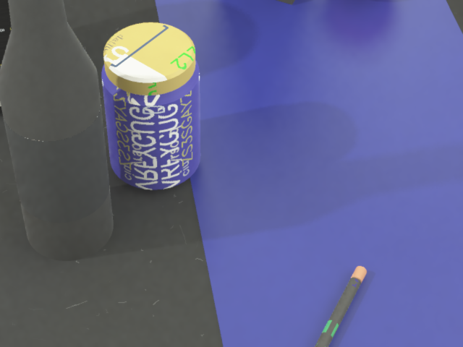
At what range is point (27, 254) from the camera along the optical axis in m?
0.725

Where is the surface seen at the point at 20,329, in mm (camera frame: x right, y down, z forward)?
(-135, 100, 684)

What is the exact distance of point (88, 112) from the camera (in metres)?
0.639

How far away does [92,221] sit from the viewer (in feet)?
2.311

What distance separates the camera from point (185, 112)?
2.353ft

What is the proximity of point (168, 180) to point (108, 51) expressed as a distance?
0.105 m

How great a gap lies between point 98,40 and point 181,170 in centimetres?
18.1

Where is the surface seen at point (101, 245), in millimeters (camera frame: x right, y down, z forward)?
(-88, 49, 728)

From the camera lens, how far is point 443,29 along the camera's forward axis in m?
0.894

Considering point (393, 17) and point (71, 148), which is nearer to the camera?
point (71, 148)

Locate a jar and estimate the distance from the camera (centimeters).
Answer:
(152, 105), 69.9 centimeters

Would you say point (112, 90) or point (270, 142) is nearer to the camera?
point (112, 90)

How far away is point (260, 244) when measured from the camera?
0.733 m

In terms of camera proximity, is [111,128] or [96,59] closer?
[111,128]

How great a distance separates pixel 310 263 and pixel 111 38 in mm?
202

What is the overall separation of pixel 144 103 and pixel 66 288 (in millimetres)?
133

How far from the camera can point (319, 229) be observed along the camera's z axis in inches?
29.25

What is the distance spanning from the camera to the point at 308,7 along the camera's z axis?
912 millimetres
